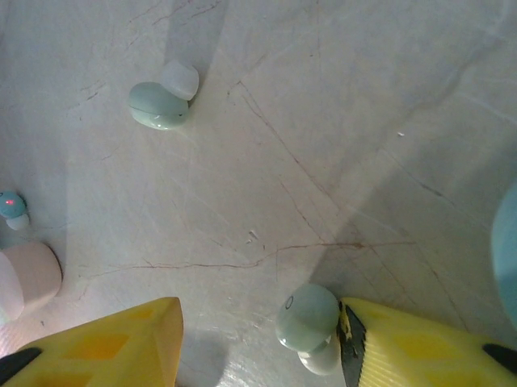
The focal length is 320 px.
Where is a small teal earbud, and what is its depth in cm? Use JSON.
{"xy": [12, 205], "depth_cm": 20.3}
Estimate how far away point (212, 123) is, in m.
0.105
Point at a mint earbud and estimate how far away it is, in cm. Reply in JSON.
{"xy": [307, 318], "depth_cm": 8.7}
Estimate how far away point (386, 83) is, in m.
0.073
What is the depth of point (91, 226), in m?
0.167
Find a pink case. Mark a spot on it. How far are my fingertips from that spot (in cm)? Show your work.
Where the fingertips would meet: pixel (259, 314), depth ≈ 9.3 cm
Pink case: pixel (28, 278), depth ≈ 18.6 cm
Ahead = object depth - fingertip depth = 18.6 - 9.3 = 9.3 cm
Right of the fingertips ≈ -13.5 cm
Down from the fingertips ≈ 1.5 cm
Total distance = √(ahead² + right² + down²) = √(9.3² + (-13.5)² + 1.5²) = 16.5 cm
